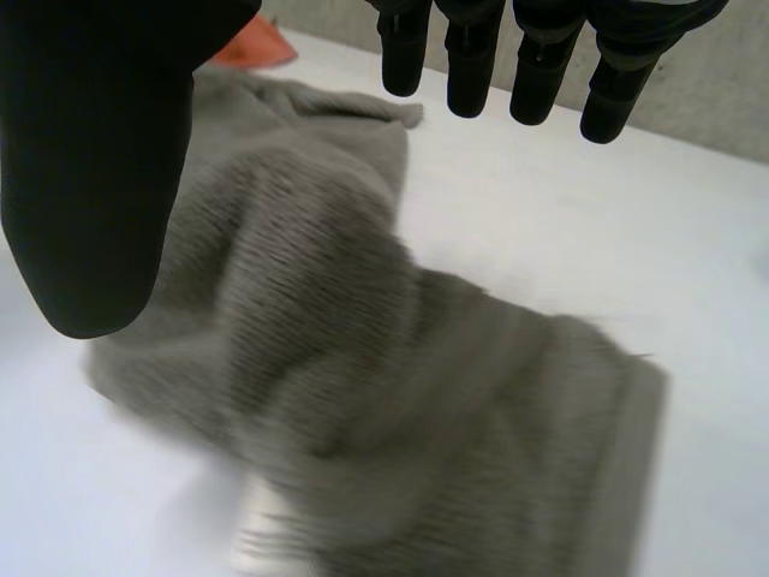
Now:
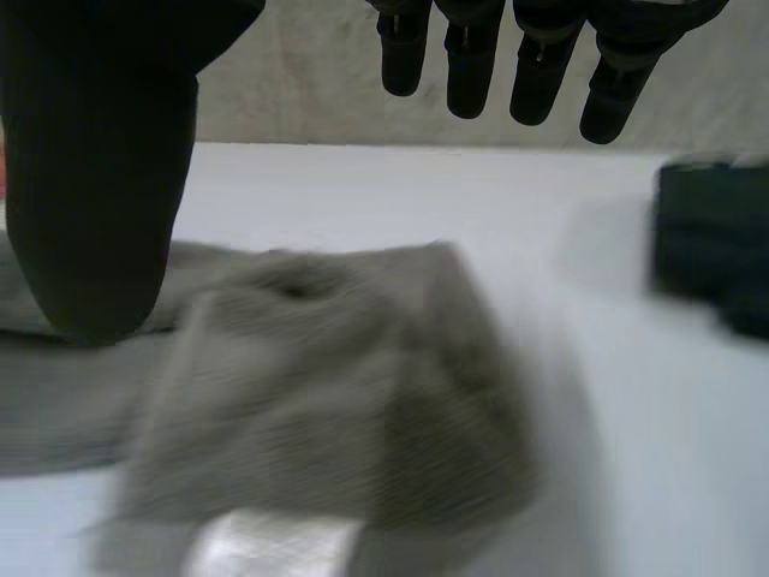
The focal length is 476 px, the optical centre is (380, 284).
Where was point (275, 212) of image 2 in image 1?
[484, 139]
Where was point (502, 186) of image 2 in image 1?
[705, 183]
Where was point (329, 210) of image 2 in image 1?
[533, 153]
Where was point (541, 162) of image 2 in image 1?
[751, 173]
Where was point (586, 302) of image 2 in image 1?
out of view
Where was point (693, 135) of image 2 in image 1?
out of view
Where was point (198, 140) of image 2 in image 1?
hidden
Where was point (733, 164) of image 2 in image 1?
out of view
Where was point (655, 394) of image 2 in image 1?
out of view
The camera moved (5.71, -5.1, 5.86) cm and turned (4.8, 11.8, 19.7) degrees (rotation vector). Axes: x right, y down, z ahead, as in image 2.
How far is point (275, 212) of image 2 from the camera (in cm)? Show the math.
Match in image 1: (484, 139)
Lens distortion: small
Corrected for the turn = (484, 139) rotated by (-4.8, -11.8, -19.7) degrees = (339, 174)
Parallax in x = 339 - 275 = 64 px
Pixels from centre = 339 - 380 = -41 px
Depth = (focal length * move right - pixels from centre * move ahead) / parallax = (476 * 5.71 - (-41) * 5.86) / 64 = (2717.96 - (-240.26)) / 64 = 2958.22 / 64 = 46.2 cm
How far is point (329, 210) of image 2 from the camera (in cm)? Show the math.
Match in image 1: (533, 153)
Lens distortion: small
Corrected for the turn = (533, 153) rotated by (-4.8, -11.8, -19.7) degrees = (387, 173)
Parallax in x = 387 - 329 = 58 px
Pixels from centre = 387 - 380 = 7 px
Depth = (focal length * move right - pixels from centre * move ahead) / parallax = (476 * 5.71 - 7 * 5.86) / 58 = (2717.96 - 41.02) / 58 = 2676.94 / 58 = 46.2 cm
